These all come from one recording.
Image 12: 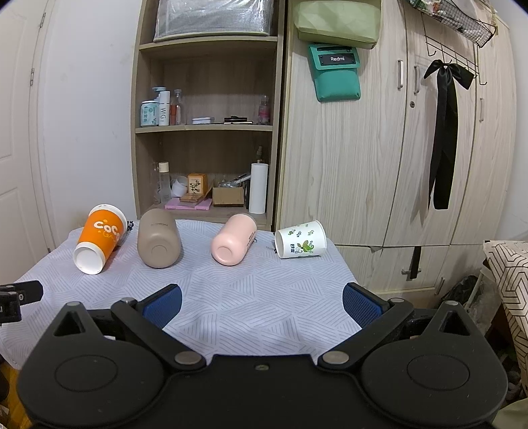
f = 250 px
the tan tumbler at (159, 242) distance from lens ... 36.8 centimeters
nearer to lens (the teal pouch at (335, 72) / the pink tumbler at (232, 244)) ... The pink tumbler
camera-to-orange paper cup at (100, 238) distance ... 35.9 centimeters
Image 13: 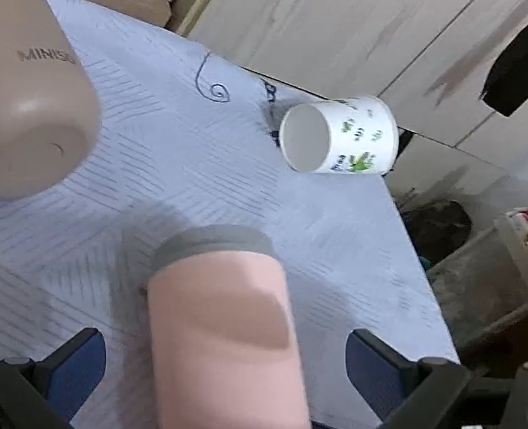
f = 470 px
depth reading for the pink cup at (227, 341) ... 16.6 centimeters
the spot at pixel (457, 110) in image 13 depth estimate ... 93.8 centimeters
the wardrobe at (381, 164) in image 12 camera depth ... 71.9 centimeters
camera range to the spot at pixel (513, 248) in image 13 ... 94.8 centimeters
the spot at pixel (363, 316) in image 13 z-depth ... 30.8 centimeters
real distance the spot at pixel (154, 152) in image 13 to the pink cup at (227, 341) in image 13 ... 14.4 centimeters
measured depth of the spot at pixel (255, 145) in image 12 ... 102.0 centimeters
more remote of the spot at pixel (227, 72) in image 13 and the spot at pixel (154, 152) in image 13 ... The spot at pixel (227, 72) in image 13
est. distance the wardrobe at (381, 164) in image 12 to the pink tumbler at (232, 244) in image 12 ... 56.7 centimeters
